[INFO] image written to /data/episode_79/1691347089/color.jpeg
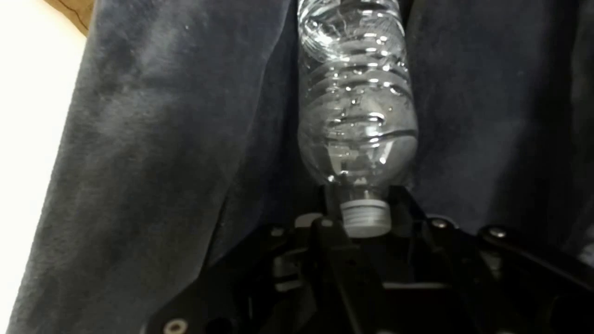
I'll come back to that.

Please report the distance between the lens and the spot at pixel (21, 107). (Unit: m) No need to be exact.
Its depth is about 0.98m.
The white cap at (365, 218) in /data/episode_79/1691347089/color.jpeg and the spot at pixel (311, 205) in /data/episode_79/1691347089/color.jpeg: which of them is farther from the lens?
The spot at pixel (311, 205) in /data/episode_79/1691347089/color.jpeg is deeper.
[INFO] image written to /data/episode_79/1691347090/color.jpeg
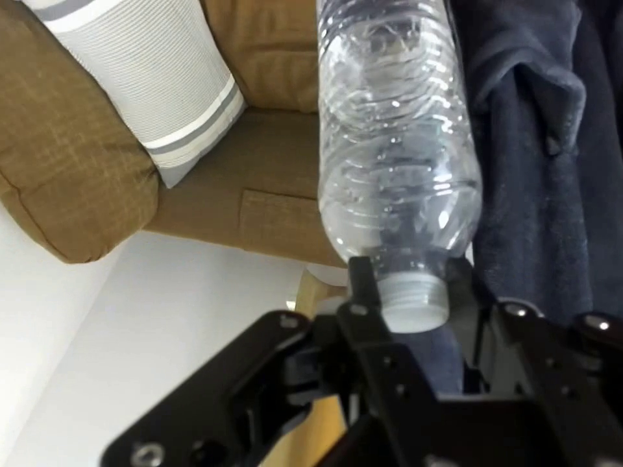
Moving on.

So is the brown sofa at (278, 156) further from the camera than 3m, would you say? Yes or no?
no
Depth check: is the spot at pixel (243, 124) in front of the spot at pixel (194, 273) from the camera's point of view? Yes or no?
yes
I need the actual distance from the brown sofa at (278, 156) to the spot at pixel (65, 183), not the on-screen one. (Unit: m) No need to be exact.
It comes to 0.49m.
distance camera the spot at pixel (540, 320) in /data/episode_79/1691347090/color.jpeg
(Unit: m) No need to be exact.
The camera is 0.12m from the spot at pixel (540, 320) in /data/episode_79/1691347090/color.jpeg.
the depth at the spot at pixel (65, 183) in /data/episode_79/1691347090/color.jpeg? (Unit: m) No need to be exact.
Roughly 1.04m.
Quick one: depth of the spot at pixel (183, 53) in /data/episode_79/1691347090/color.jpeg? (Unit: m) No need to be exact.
Its depth is about 1.01m.
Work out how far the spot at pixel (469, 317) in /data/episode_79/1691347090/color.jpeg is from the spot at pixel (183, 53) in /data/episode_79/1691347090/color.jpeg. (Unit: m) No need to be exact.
It comes to 1.01m.
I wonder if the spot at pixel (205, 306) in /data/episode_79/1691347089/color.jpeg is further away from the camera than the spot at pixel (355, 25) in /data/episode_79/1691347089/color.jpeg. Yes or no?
no
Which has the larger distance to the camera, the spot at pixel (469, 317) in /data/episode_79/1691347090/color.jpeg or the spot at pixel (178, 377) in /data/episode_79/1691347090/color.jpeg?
The spot at pixel (178, 377) in /data/episode_79/1691347090/color.jpeg is the farther one.
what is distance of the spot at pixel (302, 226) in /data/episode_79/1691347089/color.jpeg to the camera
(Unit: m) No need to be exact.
0.13m, roughly.
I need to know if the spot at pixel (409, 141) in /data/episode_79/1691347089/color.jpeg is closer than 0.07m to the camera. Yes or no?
no
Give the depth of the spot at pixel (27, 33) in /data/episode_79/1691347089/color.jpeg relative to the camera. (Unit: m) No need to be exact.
Roughly 0.89m.
